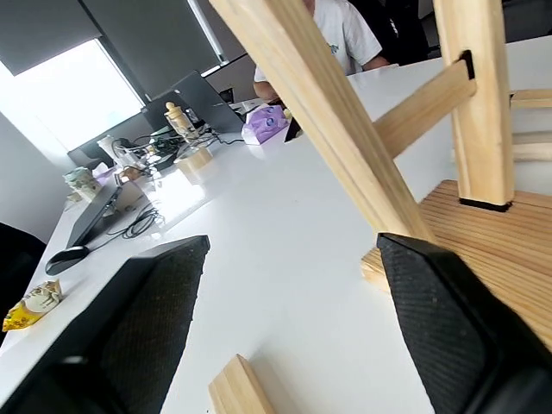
(1) In terms of distance from the camera, does pixel 496,55 exceed pixel 286,300?
Solution: Nope
(2) Please tell me the depth of pixel 89,185 as seen from the camera. (in inches) Just the number.
Solution: 37.4
(3) Using depth, how far is pixel 286,300 from pixel 502,133 (inches)? Just the number.
Solution: 9.1
(4) How far away from the viewer does pixel 185,116 sit (inches)? Just the number.
Solution: 47.7
(5) In this picture, how far from the camera is pixel 343,298 (inches)? Just the number.
Solution: 9.7
